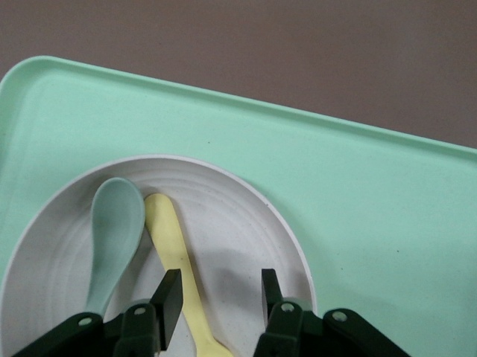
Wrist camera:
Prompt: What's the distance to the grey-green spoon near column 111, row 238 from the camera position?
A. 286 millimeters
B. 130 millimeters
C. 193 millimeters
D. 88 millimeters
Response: C. 193 millimeters

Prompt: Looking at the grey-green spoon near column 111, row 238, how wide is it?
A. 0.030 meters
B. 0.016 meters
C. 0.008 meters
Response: A. 0.030 meters

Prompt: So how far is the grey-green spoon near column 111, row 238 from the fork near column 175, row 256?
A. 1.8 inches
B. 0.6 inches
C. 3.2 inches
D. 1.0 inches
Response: A. 1.8 inches

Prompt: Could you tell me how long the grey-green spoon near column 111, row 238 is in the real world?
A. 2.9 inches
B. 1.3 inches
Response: A. 2.9 inches

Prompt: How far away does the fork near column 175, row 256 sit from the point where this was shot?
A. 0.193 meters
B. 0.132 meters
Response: A. 0.193 meters

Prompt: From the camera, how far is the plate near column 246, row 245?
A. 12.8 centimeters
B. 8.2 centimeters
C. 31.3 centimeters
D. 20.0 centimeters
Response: D. 20.0 centimeters

